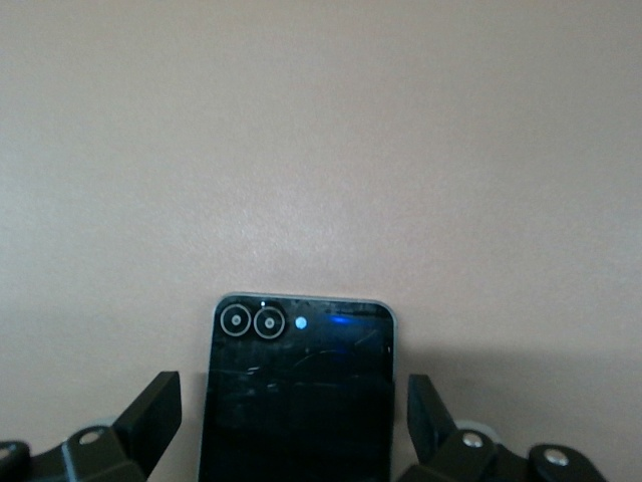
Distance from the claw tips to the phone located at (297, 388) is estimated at 1.1 centimetres.
